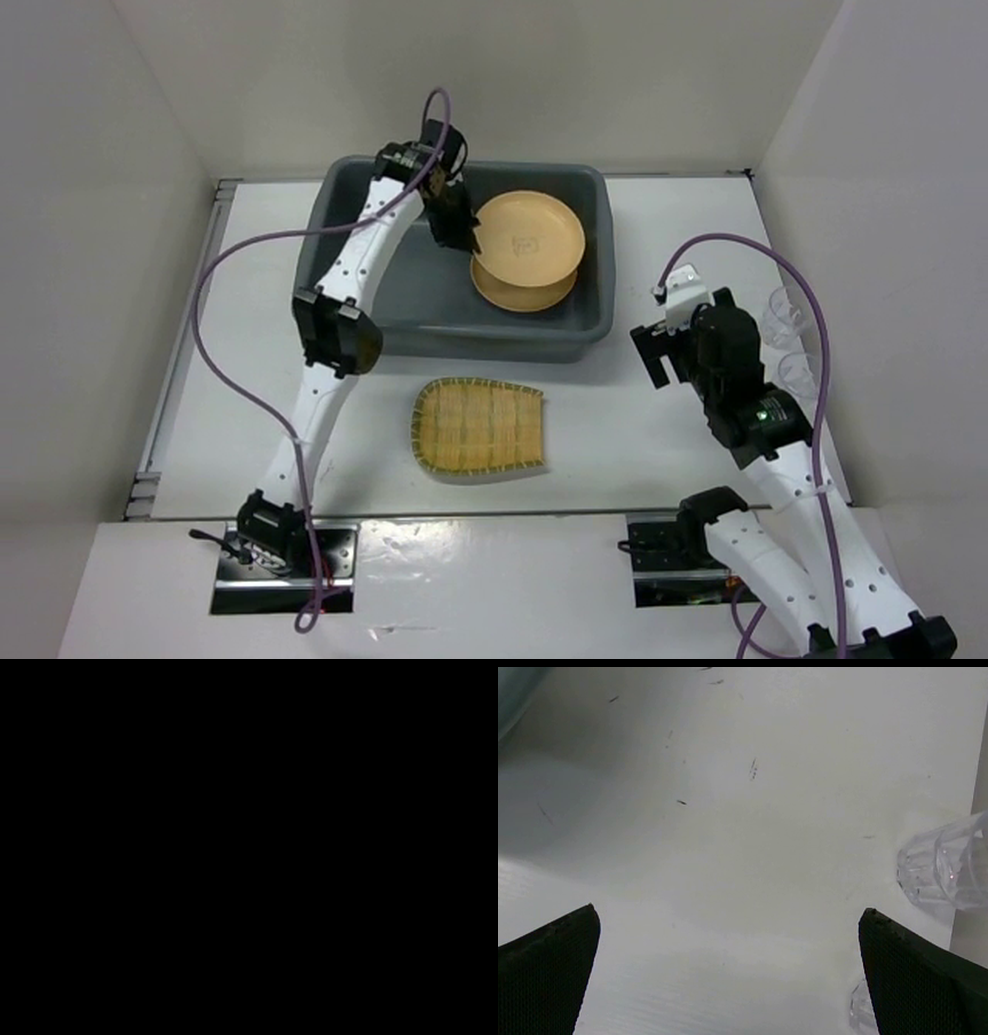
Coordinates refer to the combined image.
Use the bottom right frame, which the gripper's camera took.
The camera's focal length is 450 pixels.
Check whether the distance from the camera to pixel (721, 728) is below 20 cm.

No.

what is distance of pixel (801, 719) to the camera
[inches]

15 in.

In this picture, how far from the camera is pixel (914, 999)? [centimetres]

10 cm.

